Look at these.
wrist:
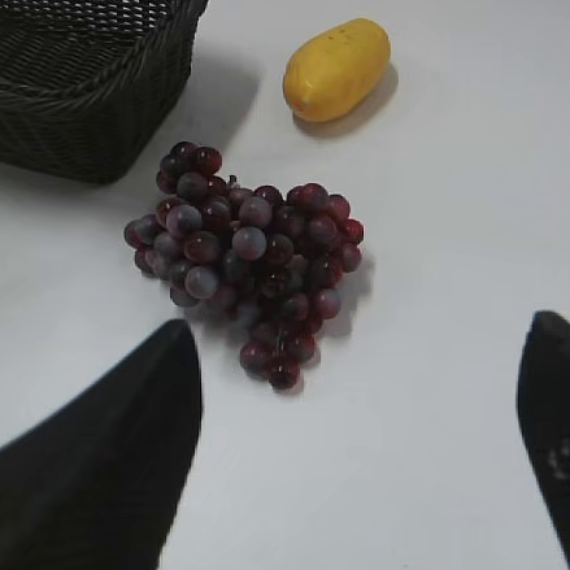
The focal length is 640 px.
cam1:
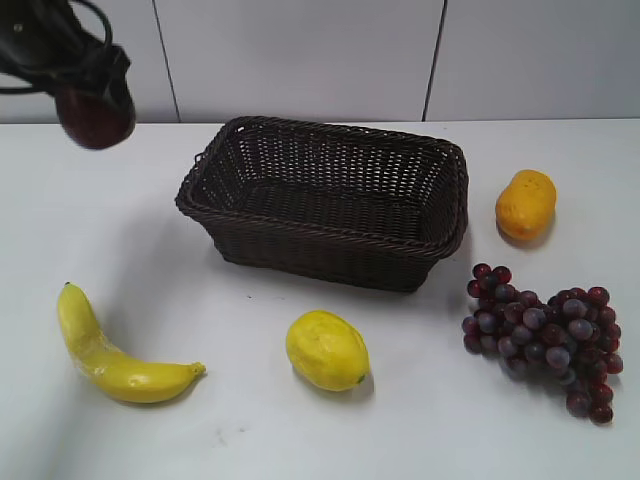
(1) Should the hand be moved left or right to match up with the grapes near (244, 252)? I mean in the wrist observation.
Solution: left
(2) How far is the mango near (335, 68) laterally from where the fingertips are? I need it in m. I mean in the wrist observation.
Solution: left by 0.014 metres
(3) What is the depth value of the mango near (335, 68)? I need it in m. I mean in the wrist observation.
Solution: approx. 0.474 metres
